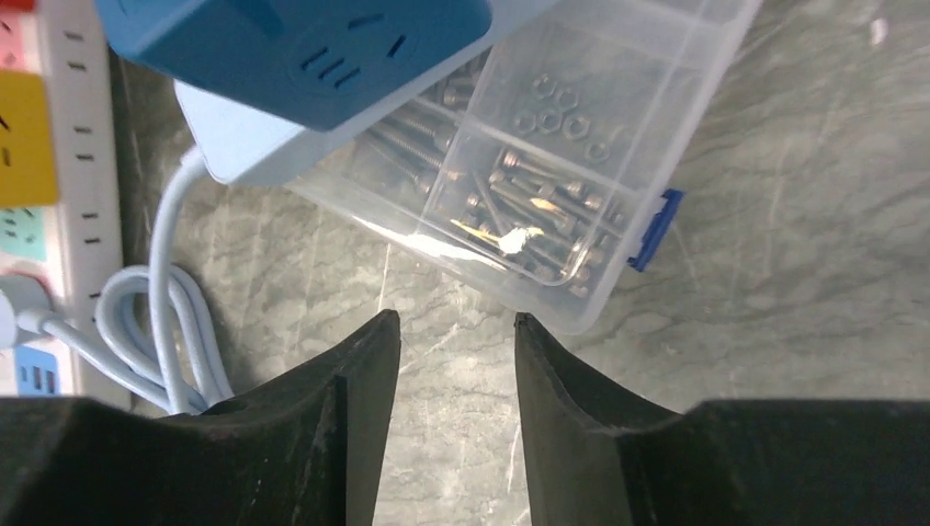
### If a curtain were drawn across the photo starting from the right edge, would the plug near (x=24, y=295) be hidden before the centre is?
no

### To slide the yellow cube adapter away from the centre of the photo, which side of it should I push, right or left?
right

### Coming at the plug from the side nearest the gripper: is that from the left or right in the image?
right

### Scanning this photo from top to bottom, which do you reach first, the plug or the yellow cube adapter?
the yellow cube adapter

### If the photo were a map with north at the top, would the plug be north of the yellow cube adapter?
no

